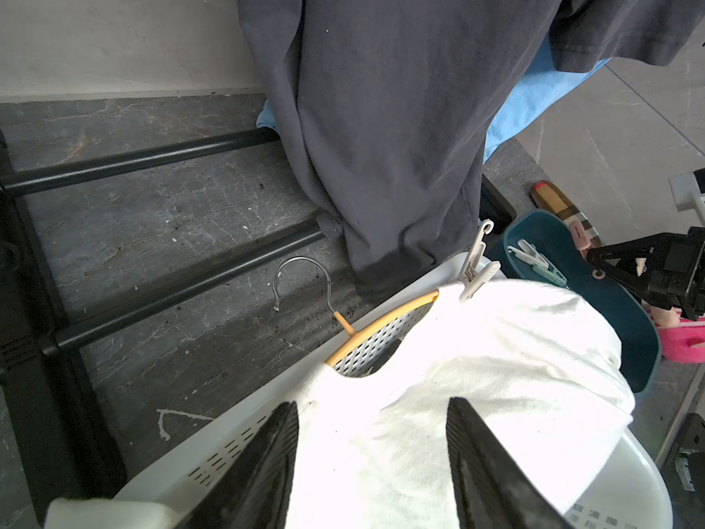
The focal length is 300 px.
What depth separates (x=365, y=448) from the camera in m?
0.21

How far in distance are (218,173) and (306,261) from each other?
0.514 feet

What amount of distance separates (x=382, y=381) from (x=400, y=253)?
16.3 cm

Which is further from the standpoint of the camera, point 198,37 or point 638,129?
point 638,129

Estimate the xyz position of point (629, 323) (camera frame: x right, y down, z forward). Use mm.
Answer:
(412, 82, 413)

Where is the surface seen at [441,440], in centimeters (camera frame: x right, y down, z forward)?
(6.7, 12.2, 22.0)

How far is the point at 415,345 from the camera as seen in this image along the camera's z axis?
269 millimetres

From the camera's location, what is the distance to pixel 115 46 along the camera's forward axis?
38.1 cm

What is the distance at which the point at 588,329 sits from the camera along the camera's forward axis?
26.8 centimetres

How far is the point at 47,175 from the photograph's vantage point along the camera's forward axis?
301 mm

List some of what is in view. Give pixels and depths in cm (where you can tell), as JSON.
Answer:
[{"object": "clipped clothespin", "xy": [477, 274], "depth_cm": 24.4}, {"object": "hanger", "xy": [423, 302]}]

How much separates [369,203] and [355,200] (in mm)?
24

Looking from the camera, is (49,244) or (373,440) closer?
(373,440)

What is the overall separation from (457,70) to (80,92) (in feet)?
1.49

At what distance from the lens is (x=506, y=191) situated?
1.797 ft

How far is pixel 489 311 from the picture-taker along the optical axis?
0.881 ft

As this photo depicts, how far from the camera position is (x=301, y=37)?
237 mm

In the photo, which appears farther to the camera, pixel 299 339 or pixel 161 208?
pixel 161 208
